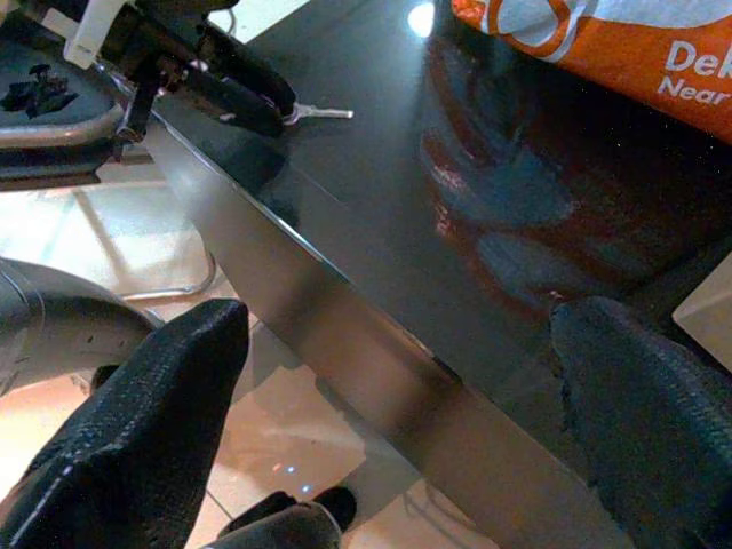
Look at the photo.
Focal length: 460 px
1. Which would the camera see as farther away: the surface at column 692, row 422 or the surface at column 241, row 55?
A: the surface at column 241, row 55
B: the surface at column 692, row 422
A: the surface at column 241, row 55
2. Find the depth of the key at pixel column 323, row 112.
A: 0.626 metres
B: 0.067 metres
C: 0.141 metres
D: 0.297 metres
D: 0.297 metres
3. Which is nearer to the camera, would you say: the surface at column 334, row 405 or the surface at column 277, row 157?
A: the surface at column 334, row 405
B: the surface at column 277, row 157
B: the surface at column 277, row 157
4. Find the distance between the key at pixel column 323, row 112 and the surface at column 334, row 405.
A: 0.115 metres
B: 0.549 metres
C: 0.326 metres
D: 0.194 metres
B: 0.549 metres
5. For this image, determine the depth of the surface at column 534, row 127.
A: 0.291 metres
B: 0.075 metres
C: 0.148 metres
A: 0.291 metres
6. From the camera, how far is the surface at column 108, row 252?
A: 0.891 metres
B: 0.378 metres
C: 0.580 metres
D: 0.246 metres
A: 0.891 metres
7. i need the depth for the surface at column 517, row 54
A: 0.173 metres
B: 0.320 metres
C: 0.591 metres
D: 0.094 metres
B: 0.320 metres
